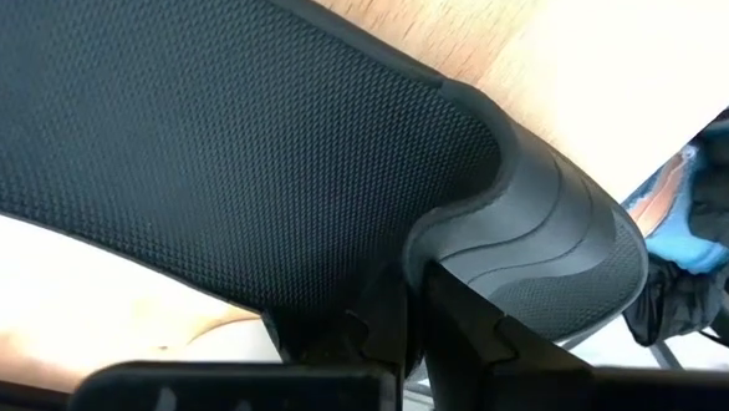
Looking at this photo, is the spot at pixel x=285, y=229 farther from the camera than the spot at pixel x=123, y=36? Return a boolean.
Answer: true
Tell me the distance from the viewpoint to the spot at pixel x=423, y=191.
Answer: About 4.8 in.
Let me know the depth of the smooth ridged strap near x=533, y=229.
Answer: Approximately 4.3 in.
Which one is farther, camera-wise: the spot at pixel x=74, y=355 or the spot at pixel x=199, y=45?
Answer: The spot at pixel x=74, y=355, by depth.
Estimate the camera's range to the spot at pixel x=444, y=331.
Answer: 2.7 in or so.
distance from camera to the spot at pixel x=682, y=123?
Answer: Looks like 5.7 in.
